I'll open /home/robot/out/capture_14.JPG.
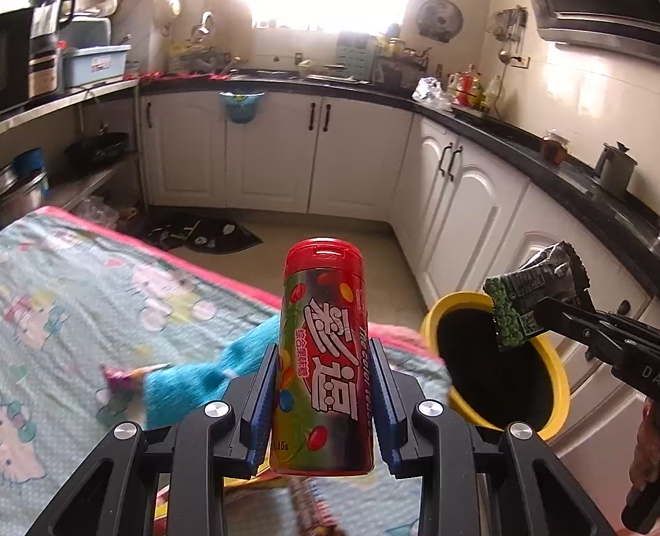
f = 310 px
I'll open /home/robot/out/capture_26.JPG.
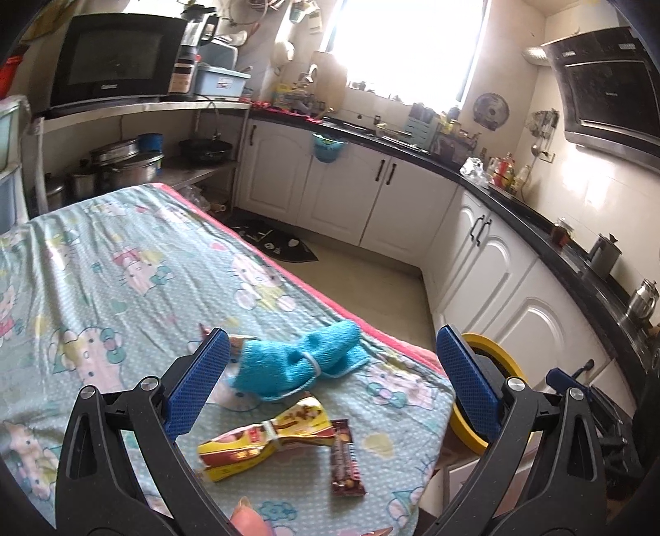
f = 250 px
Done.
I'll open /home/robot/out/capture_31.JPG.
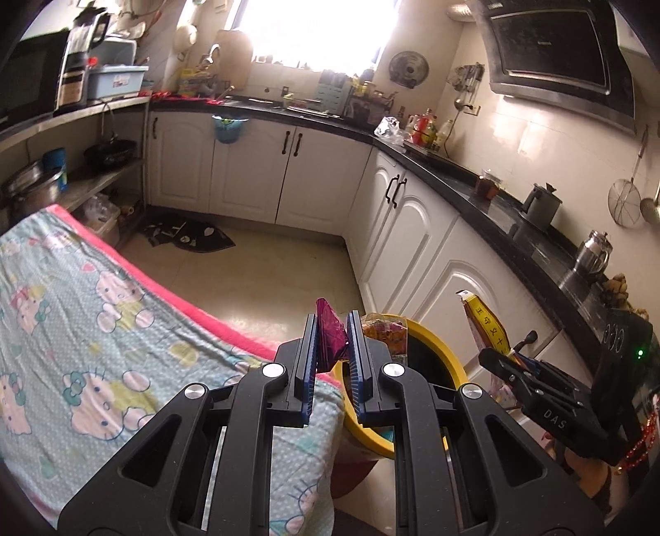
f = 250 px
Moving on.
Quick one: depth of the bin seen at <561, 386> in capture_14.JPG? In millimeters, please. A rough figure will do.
I'd estimate 347 mm.
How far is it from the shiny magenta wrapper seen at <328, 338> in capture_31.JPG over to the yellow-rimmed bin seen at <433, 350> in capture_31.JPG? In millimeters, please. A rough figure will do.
Just about 420 mm.
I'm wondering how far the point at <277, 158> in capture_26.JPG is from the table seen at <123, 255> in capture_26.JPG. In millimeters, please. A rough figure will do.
Looks like 1205 mm.
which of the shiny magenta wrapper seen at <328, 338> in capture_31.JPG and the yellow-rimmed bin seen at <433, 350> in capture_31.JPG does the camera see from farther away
Farther: the yellow-rimmed bin
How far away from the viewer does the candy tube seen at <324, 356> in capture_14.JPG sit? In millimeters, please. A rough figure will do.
The camera is 97 mm from the candy tube seen at <324, 356> in capture_14.JPG.
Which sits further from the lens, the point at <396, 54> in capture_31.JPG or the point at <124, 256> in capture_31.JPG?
The point at <396, 54> in capture_31.JPG is more distant.
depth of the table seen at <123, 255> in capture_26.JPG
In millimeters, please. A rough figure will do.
299 mm.
